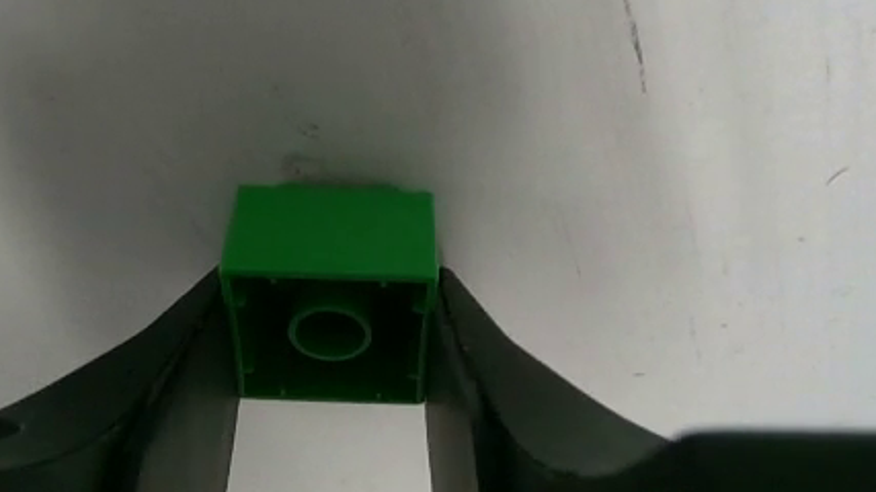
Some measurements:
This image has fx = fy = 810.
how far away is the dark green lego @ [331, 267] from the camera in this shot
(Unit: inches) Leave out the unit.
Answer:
4.7
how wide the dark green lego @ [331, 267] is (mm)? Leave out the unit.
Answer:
32
